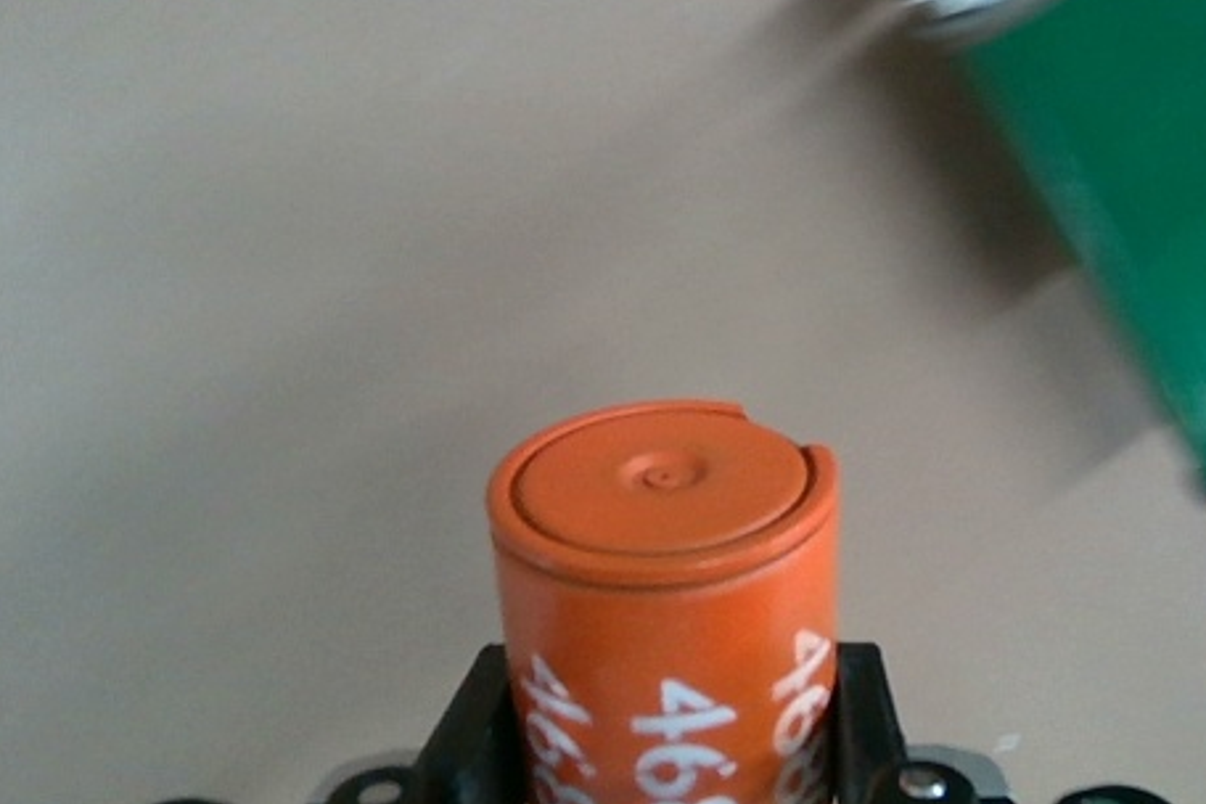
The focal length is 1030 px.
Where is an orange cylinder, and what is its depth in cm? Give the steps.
Pixel: (665, 535)
Opposite edges: (511, 667), (834, 667)
Span in pixels = 834 - 511 = 323 px
True span ≈ 4.2 cm
Distance = focal length * true span / span in pixels = 1030 * 4.2 / 323 = 13.4 cm
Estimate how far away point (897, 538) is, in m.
0.338
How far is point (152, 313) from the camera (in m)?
0.260
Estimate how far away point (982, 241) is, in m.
0.307
